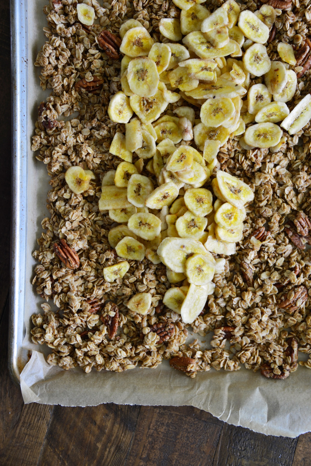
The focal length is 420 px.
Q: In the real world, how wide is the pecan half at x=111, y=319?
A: 16mm
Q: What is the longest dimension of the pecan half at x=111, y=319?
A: 33mm
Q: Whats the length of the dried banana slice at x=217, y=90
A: 52mm
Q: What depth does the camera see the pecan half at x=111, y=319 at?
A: 376mm
